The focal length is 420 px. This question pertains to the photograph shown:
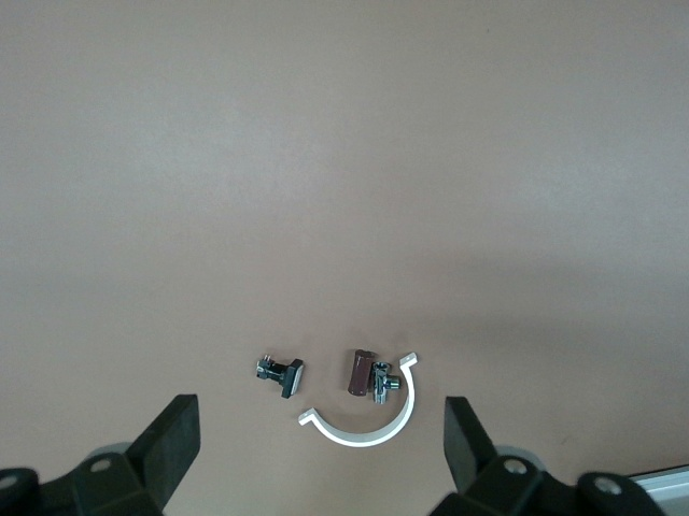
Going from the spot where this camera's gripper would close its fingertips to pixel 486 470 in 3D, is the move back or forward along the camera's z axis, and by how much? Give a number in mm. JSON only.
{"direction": "back", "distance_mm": 57}

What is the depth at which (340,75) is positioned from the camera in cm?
56.6

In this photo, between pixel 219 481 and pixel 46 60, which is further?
pixel 219 481

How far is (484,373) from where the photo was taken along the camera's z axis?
2.022 ft

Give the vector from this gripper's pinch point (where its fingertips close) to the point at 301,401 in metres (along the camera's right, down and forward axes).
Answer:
(-0.059, 0.149, 0.468)

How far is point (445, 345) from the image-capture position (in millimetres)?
613

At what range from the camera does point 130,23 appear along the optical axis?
565 mm

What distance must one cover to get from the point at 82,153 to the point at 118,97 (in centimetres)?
9.7

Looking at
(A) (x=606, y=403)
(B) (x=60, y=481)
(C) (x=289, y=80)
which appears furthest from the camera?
(A) (x=606, y=403)

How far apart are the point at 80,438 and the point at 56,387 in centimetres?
8.9

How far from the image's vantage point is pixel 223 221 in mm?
599

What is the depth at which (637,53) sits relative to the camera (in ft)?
1.803

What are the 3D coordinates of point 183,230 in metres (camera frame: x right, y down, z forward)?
(-0.238, -0.046, 0.603)

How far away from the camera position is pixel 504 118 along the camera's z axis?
22.31 inches

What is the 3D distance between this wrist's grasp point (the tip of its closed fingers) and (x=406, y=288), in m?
0.450

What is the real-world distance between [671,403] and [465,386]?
305 mm

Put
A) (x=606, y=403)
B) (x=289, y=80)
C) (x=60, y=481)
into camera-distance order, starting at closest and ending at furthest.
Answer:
1. (x=60, y=481)
2. (x=289, y=80)
3. (x=606, y=403)

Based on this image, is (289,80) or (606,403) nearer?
(289,80)

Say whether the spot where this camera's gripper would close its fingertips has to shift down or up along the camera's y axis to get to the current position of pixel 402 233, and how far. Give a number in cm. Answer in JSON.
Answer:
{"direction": "up", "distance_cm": 10.3}

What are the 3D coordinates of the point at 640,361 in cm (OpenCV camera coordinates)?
(42.9, 14.6, 60.7)

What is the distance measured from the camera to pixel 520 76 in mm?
558

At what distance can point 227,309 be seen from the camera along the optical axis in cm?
61.7

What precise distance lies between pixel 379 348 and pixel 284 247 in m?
0.203

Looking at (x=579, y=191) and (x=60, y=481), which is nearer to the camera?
(x=60, y=481)

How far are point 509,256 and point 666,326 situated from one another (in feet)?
0.829

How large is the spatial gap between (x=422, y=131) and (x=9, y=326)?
68.1 cm

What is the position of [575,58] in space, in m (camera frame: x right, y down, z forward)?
(0.304, -0.273, 0.553)
